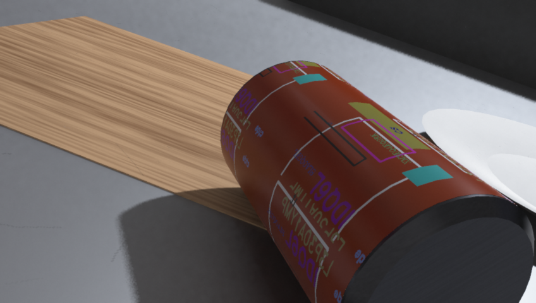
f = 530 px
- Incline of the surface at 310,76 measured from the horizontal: 16 deg
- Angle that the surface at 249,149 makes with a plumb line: 6 deg
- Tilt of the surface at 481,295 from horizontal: 90 deg
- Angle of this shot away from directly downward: 68 deg
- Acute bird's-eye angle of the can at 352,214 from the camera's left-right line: 69 deg
